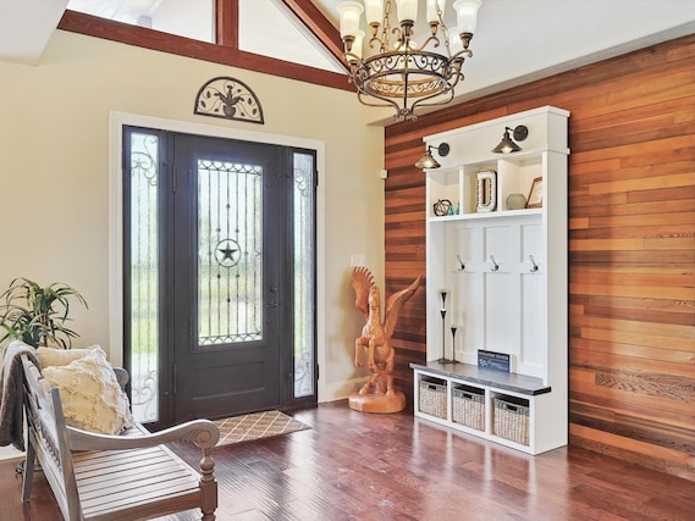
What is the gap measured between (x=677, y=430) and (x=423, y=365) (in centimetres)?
184

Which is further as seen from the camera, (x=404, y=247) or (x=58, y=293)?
(x=404, y=247)

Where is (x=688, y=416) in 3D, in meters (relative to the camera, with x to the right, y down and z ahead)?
(2.03, 0.93, 3.39)

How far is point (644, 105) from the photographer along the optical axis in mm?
3614

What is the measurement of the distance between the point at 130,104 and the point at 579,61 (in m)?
3.20

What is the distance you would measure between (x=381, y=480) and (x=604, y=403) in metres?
1.63

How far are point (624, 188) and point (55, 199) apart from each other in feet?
12.6

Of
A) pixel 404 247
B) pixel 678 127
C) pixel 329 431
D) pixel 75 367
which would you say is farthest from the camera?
pixel 404 247

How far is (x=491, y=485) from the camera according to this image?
3.27m

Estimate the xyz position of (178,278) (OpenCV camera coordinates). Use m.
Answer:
(-1.30, 0.14, 4.32)

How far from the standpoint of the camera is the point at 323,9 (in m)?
4.99

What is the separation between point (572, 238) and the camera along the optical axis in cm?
402

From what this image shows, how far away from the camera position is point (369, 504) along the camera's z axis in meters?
3.00

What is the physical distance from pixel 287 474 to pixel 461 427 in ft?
4.85

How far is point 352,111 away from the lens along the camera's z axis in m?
5.33

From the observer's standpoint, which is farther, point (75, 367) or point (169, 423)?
point (169, 423)

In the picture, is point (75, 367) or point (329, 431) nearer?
point (75, 367)

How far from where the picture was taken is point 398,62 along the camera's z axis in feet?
9.42

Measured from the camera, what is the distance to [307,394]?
5.04m

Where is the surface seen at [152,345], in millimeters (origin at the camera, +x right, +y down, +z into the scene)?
(-1477, 646, 4226)

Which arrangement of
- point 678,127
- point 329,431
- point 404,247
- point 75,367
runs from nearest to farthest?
point 75,367, point 678,127, point 329,431, point 404,247

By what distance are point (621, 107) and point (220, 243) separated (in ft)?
10.1

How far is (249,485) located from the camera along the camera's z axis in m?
3.26
